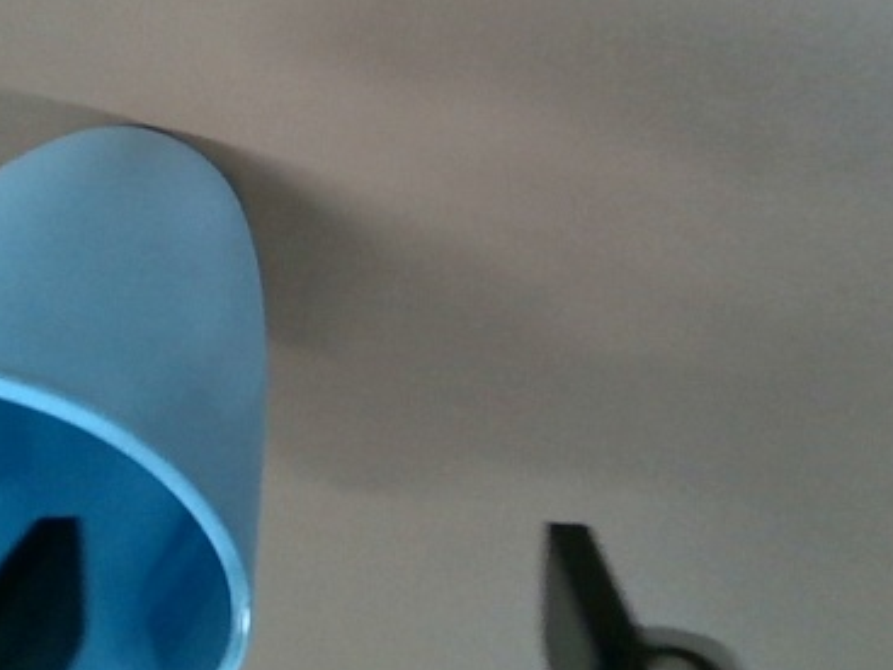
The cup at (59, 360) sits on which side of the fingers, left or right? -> left
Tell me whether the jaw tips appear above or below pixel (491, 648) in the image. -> above
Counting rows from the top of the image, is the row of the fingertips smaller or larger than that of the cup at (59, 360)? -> larger
